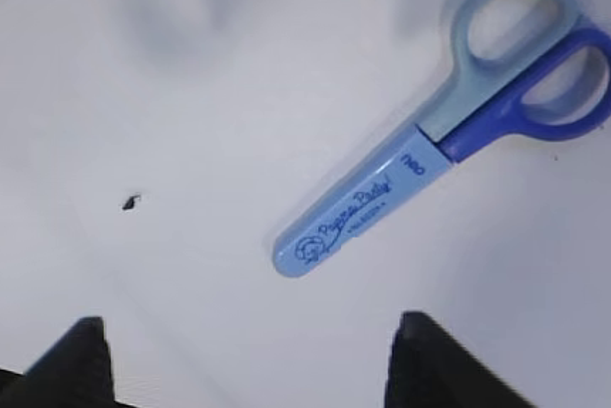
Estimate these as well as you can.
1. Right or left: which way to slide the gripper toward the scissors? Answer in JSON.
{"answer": "right"}
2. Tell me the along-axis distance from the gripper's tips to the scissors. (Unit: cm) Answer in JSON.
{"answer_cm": 9.6}
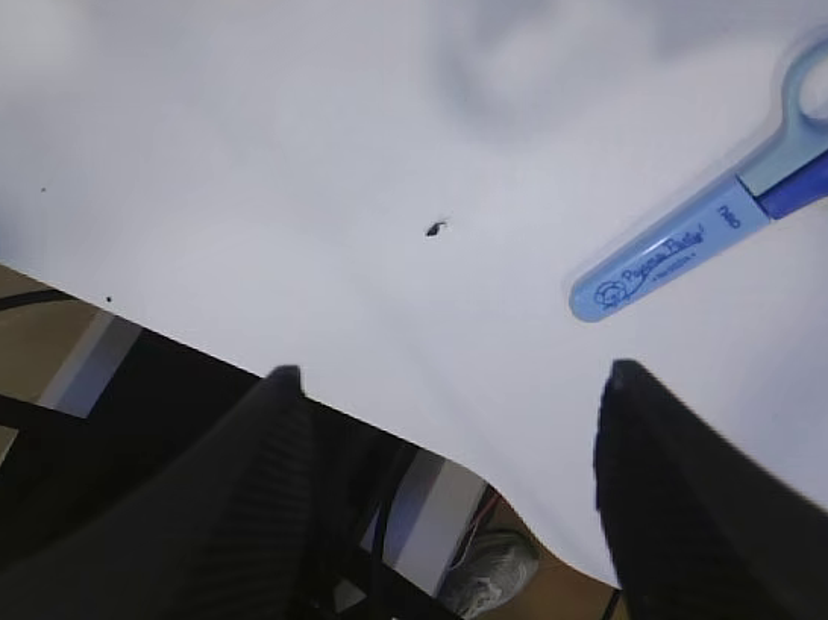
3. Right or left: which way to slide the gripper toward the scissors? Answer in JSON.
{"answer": "right"}
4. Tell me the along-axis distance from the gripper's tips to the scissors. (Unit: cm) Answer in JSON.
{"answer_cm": 10.3}
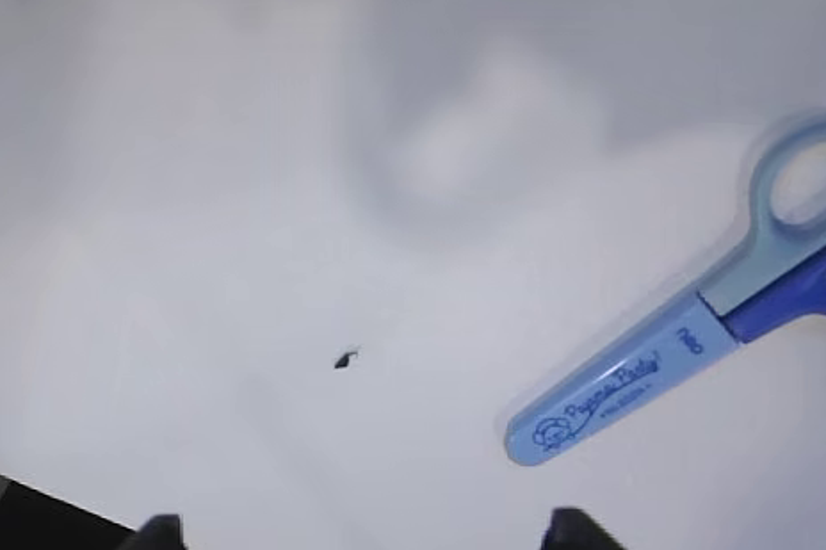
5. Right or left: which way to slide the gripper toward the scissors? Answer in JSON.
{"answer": "right"}
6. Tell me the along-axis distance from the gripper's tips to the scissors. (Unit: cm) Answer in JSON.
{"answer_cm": 10.1}
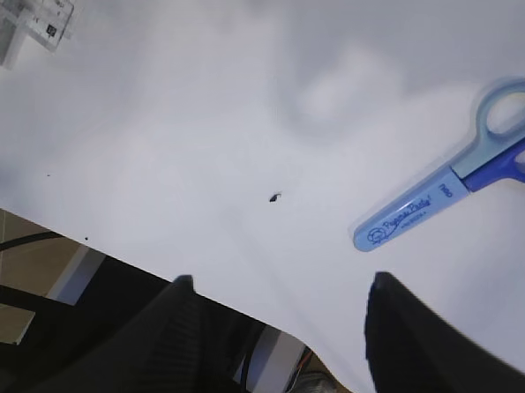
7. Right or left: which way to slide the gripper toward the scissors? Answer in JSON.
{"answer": "right"}
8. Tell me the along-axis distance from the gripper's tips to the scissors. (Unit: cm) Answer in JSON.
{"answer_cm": 10.1}
